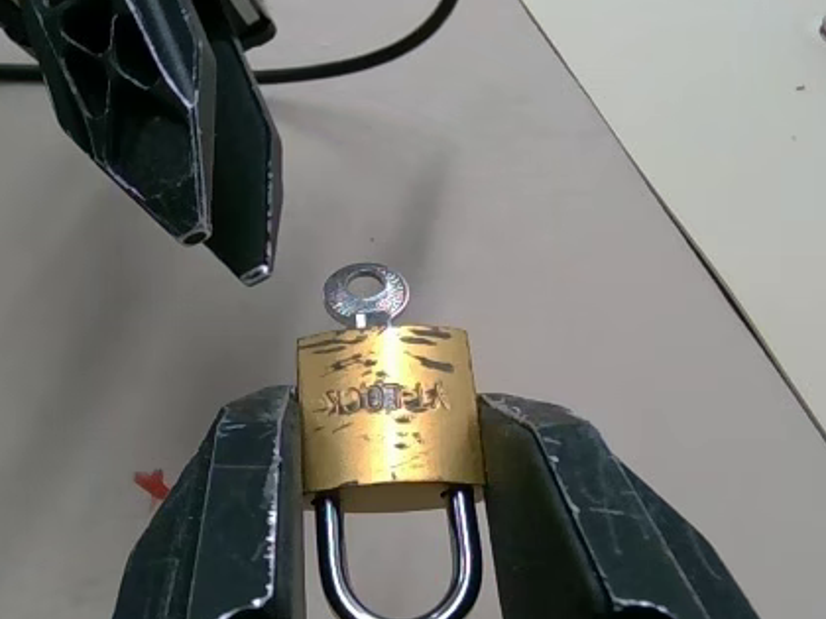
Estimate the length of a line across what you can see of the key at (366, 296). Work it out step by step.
Physical size ≈ 1.2 cm
Opposite edges: (325, 296), (408, 296)
Apparent size = 408 - 325 = 83 px
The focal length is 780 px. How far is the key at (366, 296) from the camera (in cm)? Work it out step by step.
Distance = focal length × physical size / apparent size = 780 × 1.2 / 83 = 11.3 cm
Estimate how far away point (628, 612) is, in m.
0.063
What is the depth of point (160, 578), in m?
0.067
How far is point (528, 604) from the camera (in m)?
0.082
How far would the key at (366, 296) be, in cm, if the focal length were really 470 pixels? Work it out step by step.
Distance = focal length × physical size / apparent size = 470 × 1.2 / 83 = 6.8 cm
